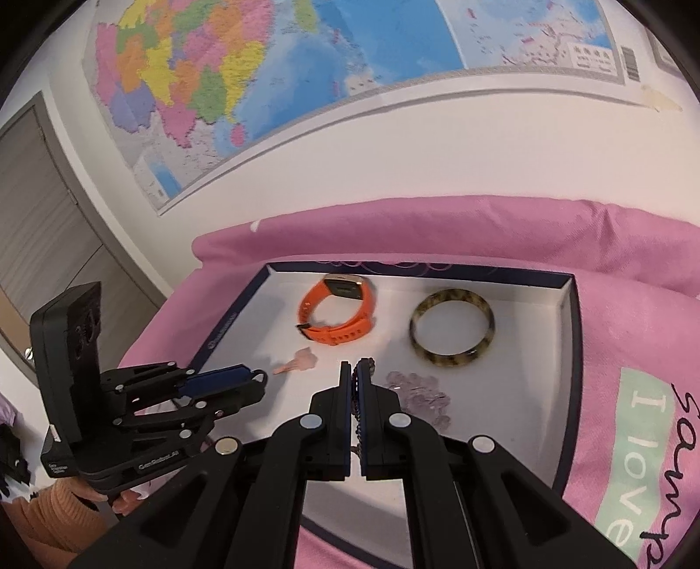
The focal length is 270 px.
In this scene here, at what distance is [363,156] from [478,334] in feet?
0.639

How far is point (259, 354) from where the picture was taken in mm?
238

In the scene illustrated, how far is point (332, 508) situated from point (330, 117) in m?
0.315

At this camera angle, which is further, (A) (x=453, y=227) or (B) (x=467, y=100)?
(A) (x=453, y=227)

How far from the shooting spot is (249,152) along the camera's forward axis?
11.48 inches

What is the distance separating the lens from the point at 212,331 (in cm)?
24.8

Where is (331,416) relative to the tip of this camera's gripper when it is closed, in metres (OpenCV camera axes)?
(-0.008, 0.001, -0.046)

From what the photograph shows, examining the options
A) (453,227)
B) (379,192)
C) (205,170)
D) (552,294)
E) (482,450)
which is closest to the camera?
(482,450)

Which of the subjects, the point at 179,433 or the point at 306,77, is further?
the point at 306,77

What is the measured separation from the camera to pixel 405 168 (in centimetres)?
22.8

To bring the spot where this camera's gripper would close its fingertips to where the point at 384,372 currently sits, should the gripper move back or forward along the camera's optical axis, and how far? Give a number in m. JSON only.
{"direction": "forward", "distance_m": 0.048}

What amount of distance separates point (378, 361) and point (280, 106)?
26.9cm

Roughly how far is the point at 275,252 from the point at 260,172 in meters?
0.122

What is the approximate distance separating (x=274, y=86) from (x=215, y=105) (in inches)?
4.31

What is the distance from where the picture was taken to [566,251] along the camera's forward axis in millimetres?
172

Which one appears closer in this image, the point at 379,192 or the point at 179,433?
the point at 179,433

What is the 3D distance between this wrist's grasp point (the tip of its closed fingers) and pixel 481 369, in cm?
8.3

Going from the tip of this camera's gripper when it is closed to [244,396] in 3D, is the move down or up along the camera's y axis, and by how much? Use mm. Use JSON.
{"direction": "down", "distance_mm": 27}

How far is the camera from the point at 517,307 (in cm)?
16.3

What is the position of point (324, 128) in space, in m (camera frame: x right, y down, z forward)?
(-0.027, -0.175, 0.228)

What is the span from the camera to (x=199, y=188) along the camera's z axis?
0.406m

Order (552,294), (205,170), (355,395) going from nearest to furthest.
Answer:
(355,395) < (552,294) < (205,170)

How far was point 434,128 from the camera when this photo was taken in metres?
0.183

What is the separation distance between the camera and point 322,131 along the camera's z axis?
23.3cm

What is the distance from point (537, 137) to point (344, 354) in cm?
23.3

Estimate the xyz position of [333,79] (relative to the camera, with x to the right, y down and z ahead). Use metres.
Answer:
(-0.017, -0.201, 0.180)

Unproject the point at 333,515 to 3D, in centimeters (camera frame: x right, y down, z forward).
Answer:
(-1.1, 12.6, 12.2)
